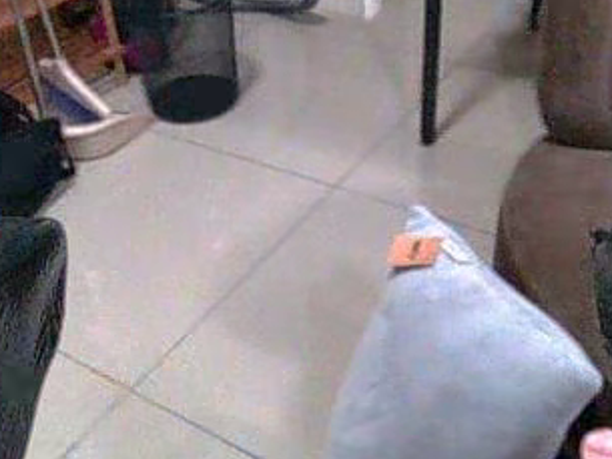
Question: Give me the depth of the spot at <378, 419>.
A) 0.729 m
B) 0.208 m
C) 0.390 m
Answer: A

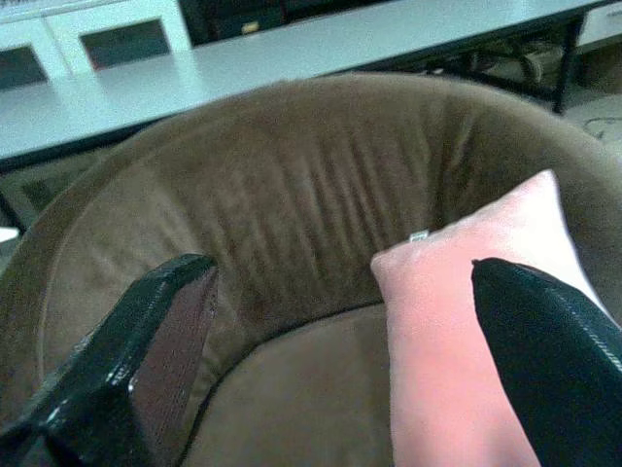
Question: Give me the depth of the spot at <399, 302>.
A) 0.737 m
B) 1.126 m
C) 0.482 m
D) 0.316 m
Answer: C

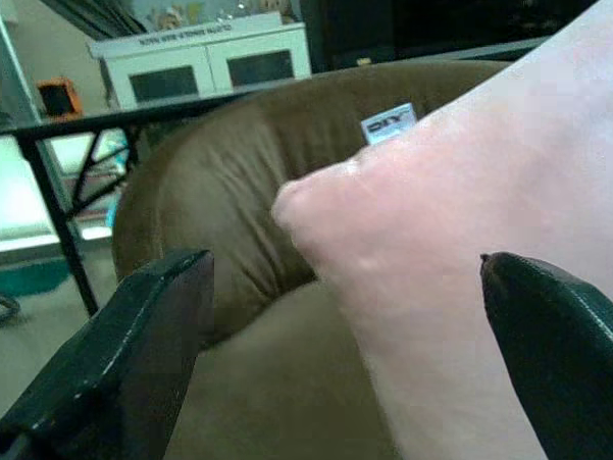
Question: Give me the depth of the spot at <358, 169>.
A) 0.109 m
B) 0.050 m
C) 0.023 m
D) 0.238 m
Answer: D

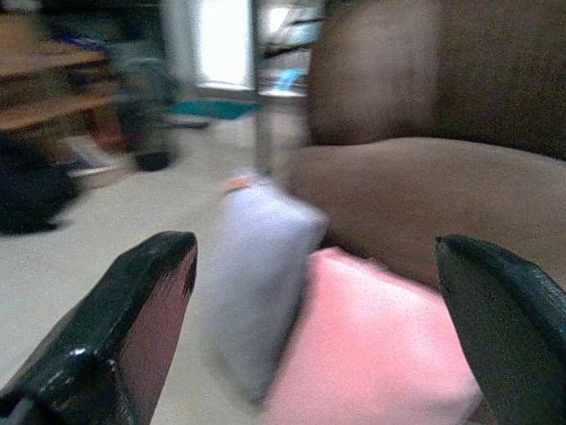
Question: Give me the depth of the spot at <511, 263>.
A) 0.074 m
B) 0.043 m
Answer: A

